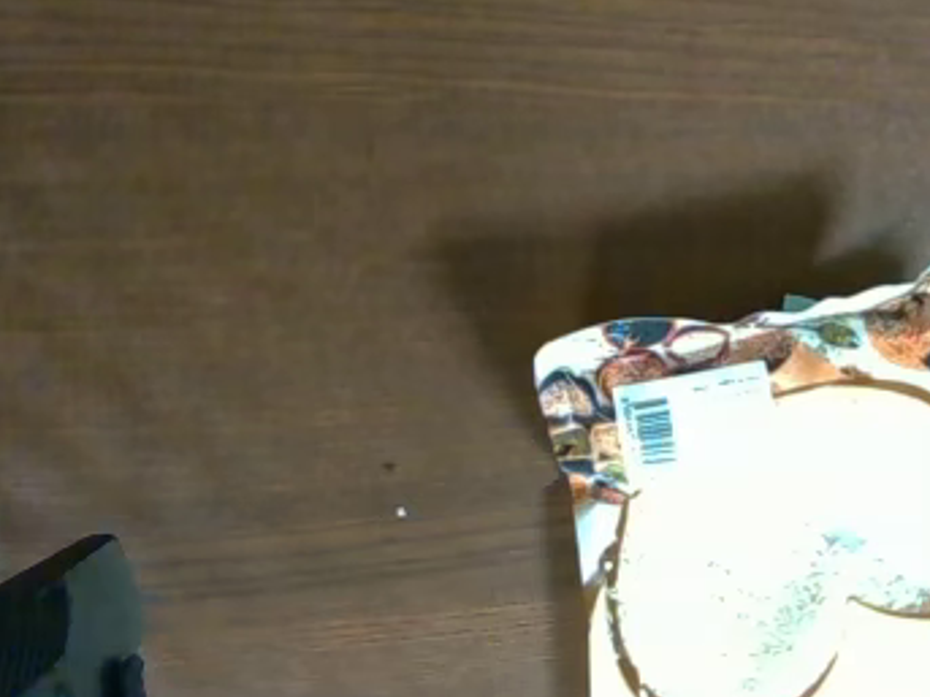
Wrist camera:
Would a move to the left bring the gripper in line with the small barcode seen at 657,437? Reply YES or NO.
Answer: NO
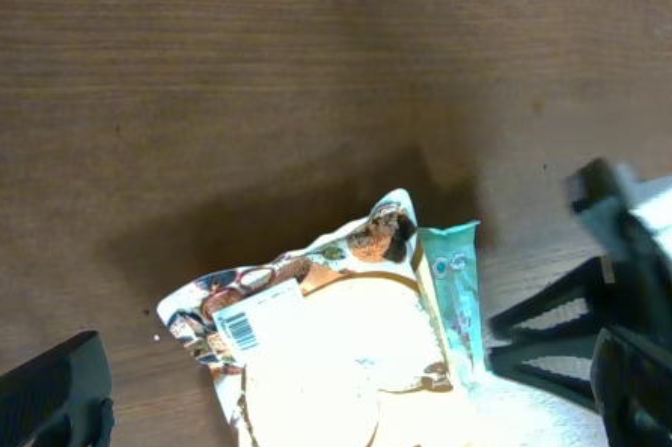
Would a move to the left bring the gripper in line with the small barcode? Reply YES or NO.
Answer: YES
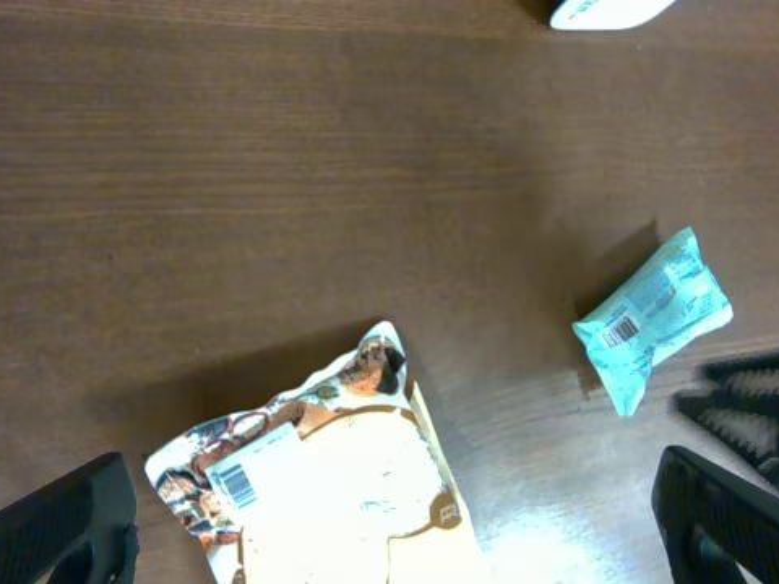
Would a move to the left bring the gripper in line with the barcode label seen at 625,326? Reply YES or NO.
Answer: NO
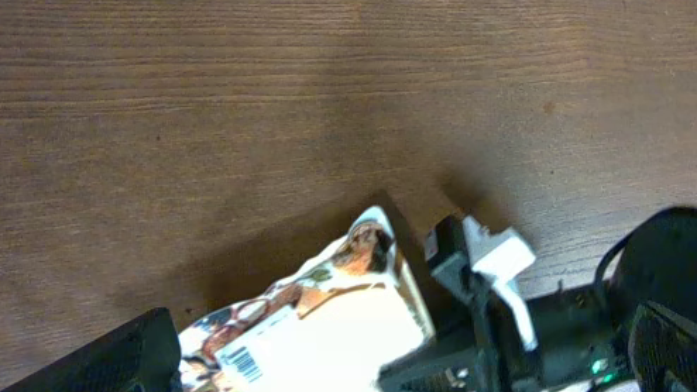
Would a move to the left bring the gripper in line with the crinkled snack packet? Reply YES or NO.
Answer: YES
